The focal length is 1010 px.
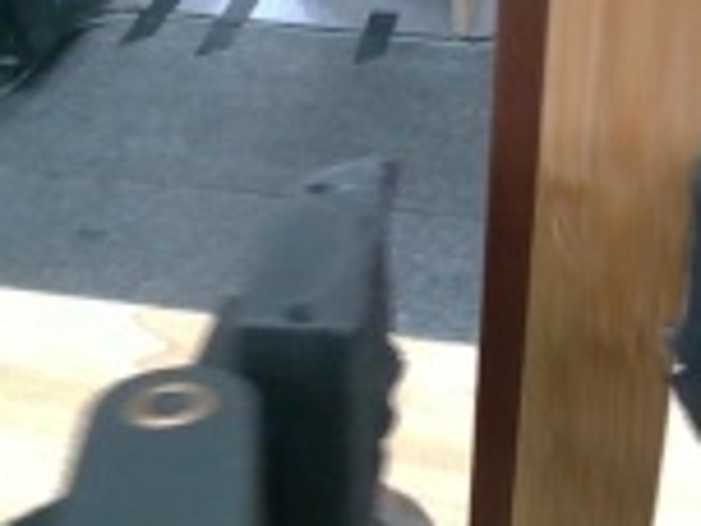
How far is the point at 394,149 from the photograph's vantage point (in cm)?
146.1

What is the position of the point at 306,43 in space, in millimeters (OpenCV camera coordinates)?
(-69, -366, 1664)

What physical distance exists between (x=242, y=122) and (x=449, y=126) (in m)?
0.317

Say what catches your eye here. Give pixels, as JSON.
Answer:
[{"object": "wooden lid post", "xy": [624, 159]}]

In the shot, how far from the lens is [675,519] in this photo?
12.18 inches

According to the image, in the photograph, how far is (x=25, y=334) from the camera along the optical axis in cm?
38.6

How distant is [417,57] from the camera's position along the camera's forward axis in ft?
5.276

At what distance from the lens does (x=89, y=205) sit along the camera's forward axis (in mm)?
1447

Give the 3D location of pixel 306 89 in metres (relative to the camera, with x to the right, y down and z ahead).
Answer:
(-0.065, -0.274, 1.579)

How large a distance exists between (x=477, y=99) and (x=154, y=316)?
3.934 feet

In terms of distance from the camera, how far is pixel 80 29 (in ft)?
5.740

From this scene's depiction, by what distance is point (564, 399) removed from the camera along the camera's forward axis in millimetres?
101

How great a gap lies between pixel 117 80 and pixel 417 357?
4.510 ft

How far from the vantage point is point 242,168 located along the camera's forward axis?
1464 mm
